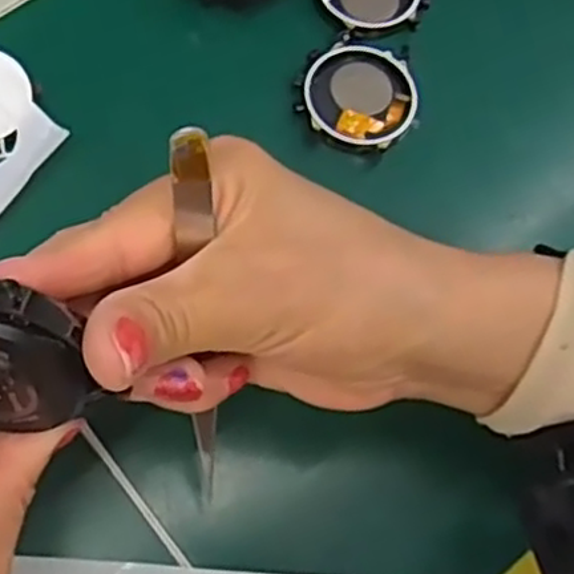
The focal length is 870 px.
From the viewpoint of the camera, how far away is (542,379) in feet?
0.820

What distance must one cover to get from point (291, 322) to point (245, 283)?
0.59 inches

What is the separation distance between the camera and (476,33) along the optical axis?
73.1 cm

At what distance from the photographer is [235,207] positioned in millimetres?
220

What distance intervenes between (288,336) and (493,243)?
60.5cm

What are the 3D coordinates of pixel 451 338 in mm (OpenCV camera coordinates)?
(42, 12, 235)

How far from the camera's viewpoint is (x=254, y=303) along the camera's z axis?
0.209 m

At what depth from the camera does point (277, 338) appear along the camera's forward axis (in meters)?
0.213

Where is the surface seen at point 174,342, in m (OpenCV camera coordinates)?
(-0.026, 0.013, 0.201)

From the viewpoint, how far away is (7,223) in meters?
0.313

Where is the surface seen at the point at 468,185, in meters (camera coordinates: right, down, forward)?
(0.158, -0.092, 0.791)

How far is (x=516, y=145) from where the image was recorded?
751 millimetres

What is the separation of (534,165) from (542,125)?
0.035m

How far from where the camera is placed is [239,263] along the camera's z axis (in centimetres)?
21.0

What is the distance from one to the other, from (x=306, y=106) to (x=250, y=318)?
0.511 feet

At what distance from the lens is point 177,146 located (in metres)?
0.199
